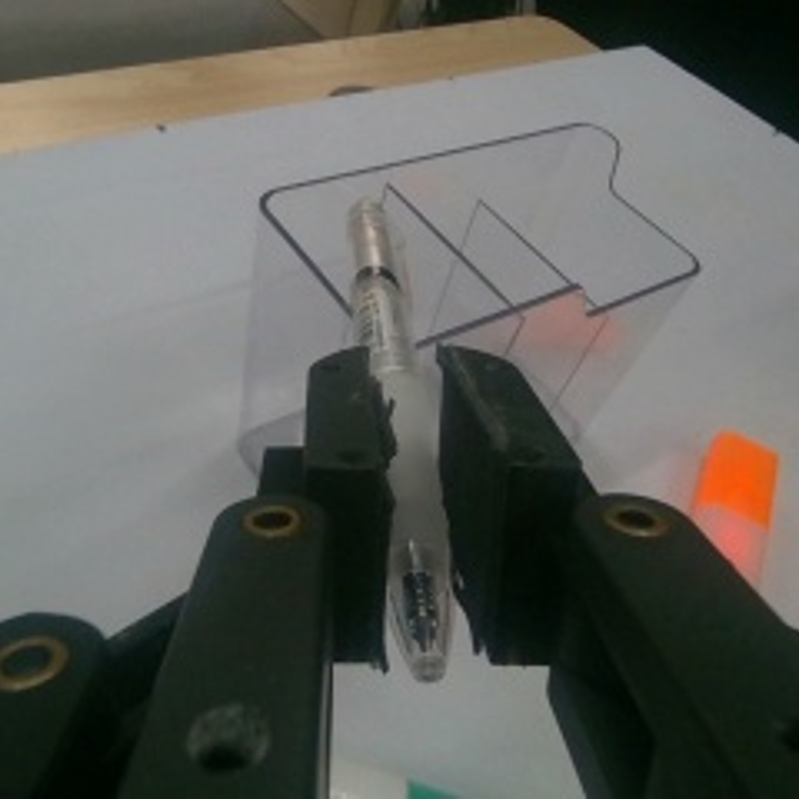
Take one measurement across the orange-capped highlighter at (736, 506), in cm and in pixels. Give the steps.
Real size ~ 2.5 cm
Edge pixels: (698, 499), (770, 513)
Apparent size = sqrt((770 - 698)**2 + (513 - 499)**2) = 73 px
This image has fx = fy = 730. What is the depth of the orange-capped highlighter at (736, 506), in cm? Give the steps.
Depth = focal length * real size / apparent size = 730 * 2.5 / 73 = 25.0 cm
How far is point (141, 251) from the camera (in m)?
0.32
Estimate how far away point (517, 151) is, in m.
0.23
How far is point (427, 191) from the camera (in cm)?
21.6
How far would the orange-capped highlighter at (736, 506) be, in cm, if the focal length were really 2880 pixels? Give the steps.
Depth = focal length * real size / apparent size = 2880 * 2.5 / 73 = 98.6 cm
